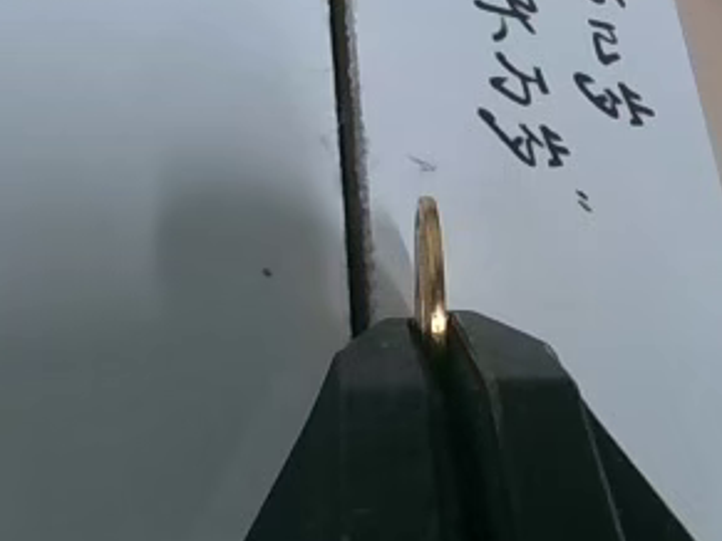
At what distance from the camera does the gold coin located at (427, 269) appear? Give it in cm. Roughly is fine. Say it as you would aloud. Answer: eleven centimetres
Please tell me the depth of the spot at pixel (236, 35) as seen from the camera. Give it in cm. Roughly is fine. Say it as you would aloud. Answer: thirteen centimetres
Give me the range from the camera to the spot at pixel (688, 140). Give it in cm. Roughly is fine. Say it as you would aloud. Answer: fifteen centimetres
